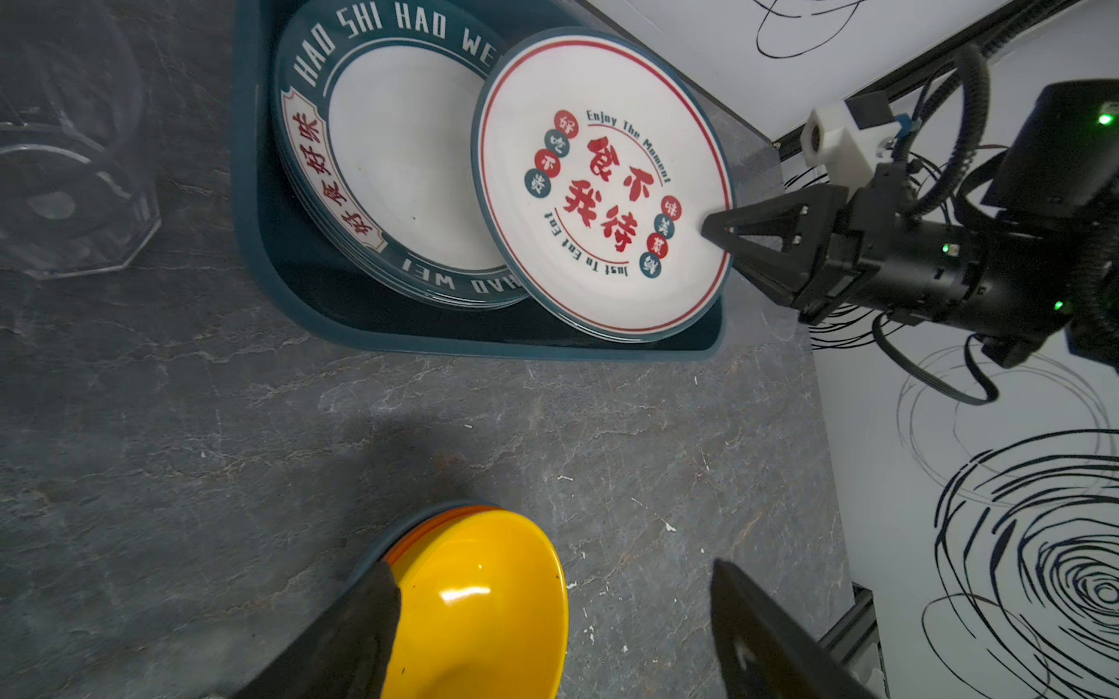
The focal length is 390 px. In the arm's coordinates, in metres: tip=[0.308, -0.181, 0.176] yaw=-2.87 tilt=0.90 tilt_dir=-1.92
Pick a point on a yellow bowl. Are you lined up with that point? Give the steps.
Yellow bowl: at (479, 644)
Where the gripper would land if lowered straight down: (375, 506)
Offset right in the image: about 0.054 m
Offset up in the image: about -0.070 m
Image right, in the arm's axes = (cos(yaw), sin(yaw)) = (cos(-2.87), sin(-2.87)) = (-0.963, -0.268)
Image up, in the arm's axes = (-sin(yaw), cos(yaw)) = (0.268, -0.963)
Move = offset right * image right + offset up * image up = 0.054 * (-0.963, -0.268) + (-0.070) * (0.268, -0.963) = (-0.071, 0.053) m
New position = tip + move = (0.308, -0.181) + (-0.071, 0.053) = (0.237, -0.128) m
Distance to move = sqrt((-0.071)^2 + 0.053^2) = 0.089 m
Lined up (within 0.02 m)? 0.089 >= 0.02, so no
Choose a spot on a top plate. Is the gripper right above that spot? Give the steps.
Top plate: at (600, 163)
Where the gripper would land if lowered straight down: (375, 506)
Offset right in the image: about 0.108 m
Offset up in the image: about 0.212 m
Image right, in the arm's axes = (cos(yaw), sin(yaw)) = (cos(-2.87), sin(-2.87)) = (-0.963, -0.268)
Image up, in the arm's axes = (-sin(yaw), cos(yaw)) = (0.268, -0.963)
Move = offset right * image right + offset up * image up = 0.108 * (-0.963, -0.268) + 0.212 * (0.268, -0.963) = (-0.047, -0.233) m
New position = tip + move = (0.308, -0.181) + (-0.047, -0.233) = (0.261, -0.414) m
Distance to move = sqrt((-0.047)^2 + (-0.233)^2) = 0.238 m
Lined up (within 0.02 m)? 0.238 >= 0.02, so no
